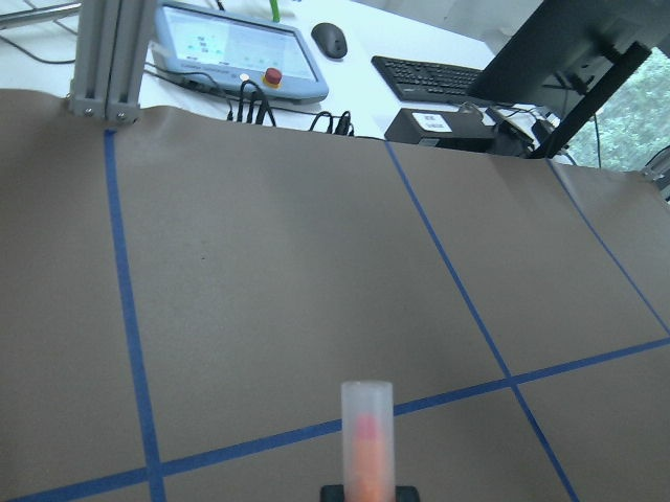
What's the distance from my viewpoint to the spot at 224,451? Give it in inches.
14.9 in
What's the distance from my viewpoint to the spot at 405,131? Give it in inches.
36.2 in
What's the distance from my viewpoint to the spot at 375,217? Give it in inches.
25.1 in
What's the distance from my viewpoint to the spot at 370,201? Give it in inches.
25.7 in
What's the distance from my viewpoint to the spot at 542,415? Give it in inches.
21.6 in
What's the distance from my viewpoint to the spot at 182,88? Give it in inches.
30.8 in
